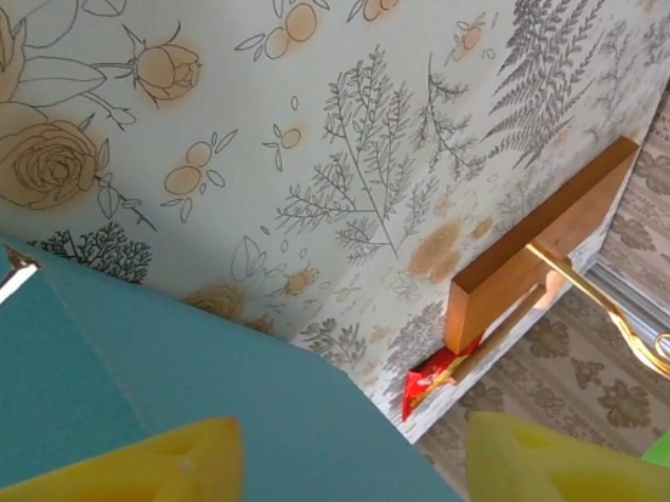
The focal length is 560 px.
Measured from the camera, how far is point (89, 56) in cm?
13.3

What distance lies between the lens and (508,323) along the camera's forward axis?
56.3 cm

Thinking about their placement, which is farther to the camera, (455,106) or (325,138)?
(455,106)

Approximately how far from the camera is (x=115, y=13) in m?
0.13

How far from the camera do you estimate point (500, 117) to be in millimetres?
298

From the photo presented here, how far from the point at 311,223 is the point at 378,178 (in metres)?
0.04

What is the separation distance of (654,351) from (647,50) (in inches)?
9.14

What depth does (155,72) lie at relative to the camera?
0.483 ft

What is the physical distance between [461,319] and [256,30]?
33.9 cm

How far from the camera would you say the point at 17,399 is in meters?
0.13

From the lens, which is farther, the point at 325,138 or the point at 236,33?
the point at 325,138

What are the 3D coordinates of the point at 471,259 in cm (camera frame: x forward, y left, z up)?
(42.1, -10.4, -0.6)

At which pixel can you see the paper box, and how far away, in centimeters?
(171, 395), 14.3 centimeters

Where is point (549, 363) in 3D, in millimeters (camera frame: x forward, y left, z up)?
(821, -317, -167)

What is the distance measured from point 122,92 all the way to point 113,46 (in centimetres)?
1.3

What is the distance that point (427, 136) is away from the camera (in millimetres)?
261

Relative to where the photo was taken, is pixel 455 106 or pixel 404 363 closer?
pixel 455 106

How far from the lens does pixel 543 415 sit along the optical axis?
2.600 ft
